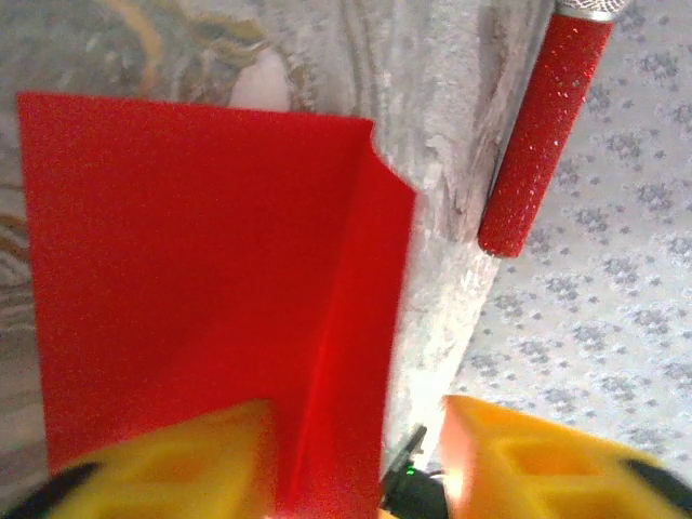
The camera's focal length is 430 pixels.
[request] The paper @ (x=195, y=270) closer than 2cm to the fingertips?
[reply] no
